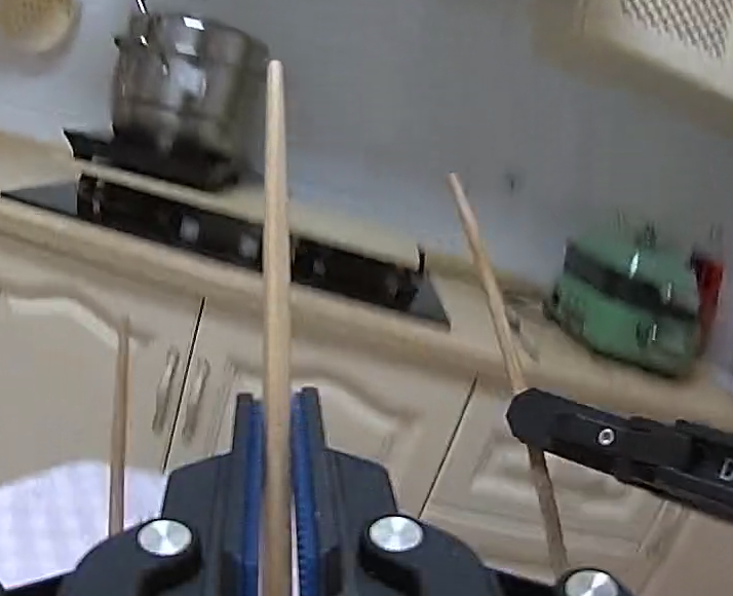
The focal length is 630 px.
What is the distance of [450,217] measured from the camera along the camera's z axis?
56.59 inches

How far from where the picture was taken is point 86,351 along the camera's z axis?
91.0 cm

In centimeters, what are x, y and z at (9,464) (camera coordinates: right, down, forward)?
(-62.1, 31.0, 96.8)

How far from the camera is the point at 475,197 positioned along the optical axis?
1426 mm

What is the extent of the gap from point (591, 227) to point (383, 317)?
29.18 inches

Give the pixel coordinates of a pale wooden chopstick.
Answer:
(273, 347)

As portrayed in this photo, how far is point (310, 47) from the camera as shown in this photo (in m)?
1.351

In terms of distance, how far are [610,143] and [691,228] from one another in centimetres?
30.5

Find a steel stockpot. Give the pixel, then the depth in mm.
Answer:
(185, 72), 1012 mm

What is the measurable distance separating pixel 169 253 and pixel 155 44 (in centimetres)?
39.2

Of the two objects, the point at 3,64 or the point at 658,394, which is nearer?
the point at 658,394

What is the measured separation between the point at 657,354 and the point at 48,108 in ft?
4.800

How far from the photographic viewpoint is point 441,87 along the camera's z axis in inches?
53.86

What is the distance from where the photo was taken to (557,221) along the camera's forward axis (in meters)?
1.433

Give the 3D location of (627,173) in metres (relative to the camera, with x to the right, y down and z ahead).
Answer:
(0.631, -0.283, 1.399)

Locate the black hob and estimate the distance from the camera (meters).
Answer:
(224,234), 0.987 meters

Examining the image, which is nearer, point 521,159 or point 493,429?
point 493,429

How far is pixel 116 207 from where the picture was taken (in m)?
1.047

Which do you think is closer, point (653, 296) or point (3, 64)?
point (653, 296)

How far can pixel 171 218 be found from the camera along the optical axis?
3.320 feet

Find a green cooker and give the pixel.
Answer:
(629, 303)
